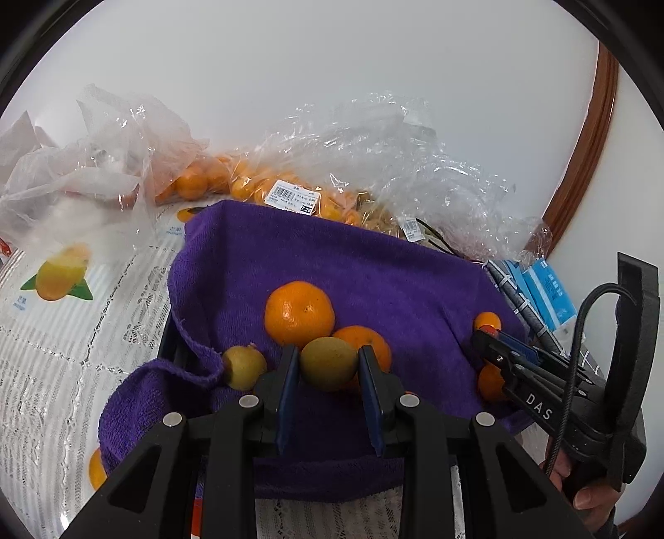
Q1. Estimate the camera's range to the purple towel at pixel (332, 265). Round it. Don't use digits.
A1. twenty-four centimetres

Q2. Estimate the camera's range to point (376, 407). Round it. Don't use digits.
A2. eight centimetres

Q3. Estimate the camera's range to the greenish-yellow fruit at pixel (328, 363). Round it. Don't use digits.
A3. eleven centimetres

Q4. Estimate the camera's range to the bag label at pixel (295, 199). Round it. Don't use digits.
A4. twenty-eight centimetres

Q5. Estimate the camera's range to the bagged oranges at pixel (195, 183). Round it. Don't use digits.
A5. twenty-five centimetres

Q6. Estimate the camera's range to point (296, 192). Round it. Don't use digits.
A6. twenty-eight centimetres

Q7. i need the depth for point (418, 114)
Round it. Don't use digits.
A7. thirty-two centimetres

